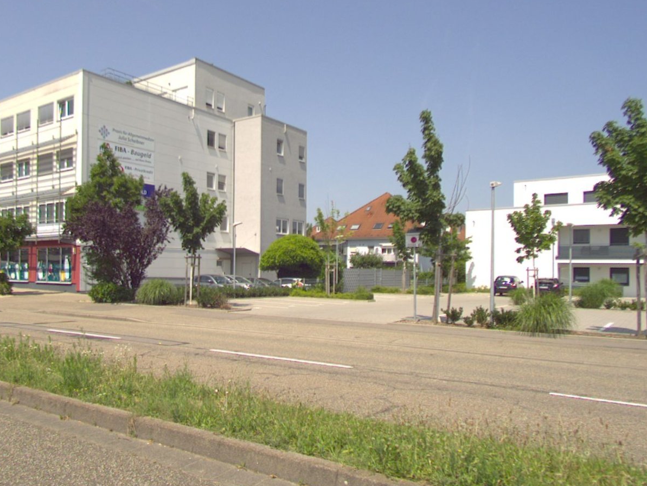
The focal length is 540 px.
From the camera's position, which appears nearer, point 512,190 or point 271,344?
point 271,344

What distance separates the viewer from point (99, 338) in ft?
39.7

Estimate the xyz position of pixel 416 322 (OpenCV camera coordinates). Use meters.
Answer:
(2.65, 2.25, 16.36)

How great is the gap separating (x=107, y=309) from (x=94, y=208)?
4078 millimetres

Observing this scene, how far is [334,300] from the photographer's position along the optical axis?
97.6 ft

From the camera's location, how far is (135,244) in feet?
72.6

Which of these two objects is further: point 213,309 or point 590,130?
point 213,309

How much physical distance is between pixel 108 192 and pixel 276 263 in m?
13.6

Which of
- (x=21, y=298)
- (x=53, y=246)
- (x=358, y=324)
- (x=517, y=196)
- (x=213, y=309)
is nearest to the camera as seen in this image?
(x=358, y=324)

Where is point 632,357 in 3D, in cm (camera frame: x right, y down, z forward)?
(586, 214, 1144)

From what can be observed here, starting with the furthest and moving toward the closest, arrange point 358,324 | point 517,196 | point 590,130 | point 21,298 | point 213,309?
1. point 517,196
2. point 21,298
3. point 213,309
4. point 358,324
5. point 590,130

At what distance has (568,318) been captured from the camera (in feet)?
45.5

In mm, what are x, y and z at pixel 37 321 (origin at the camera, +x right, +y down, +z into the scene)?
(-9446, 2510, 16677)

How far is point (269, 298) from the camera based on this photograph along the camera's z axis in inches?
1184

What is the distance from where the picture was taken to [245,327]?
50.9 feet

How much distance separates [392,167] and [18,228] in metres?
24.4

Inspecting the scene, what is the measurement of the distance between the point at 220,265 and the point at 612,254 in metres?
30.5

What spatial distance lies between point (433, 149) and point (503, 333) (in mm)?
5051

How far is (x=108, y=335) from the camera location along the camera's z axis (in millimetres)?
12736

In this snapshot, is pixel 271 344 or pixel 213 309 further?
pixel 213 309

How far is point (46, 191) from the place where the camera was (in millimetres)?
35103

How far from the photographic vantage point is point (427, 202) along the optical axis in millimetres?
15655

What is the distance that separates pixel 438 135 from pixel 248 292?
1555cm
